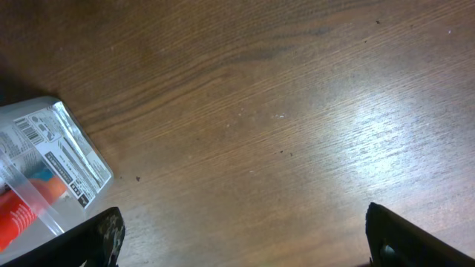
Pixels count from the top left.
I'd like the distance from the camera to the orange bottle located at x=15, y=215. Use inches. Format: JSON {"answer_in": 6.5}
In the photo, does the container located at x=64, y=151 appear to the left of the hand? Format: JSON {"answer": true}
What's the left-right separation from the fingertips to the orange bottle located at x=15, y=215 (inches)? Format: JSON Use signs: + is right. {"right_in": -6.0}
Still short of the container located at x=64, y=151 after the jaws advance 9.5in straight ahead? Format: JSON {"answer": false}
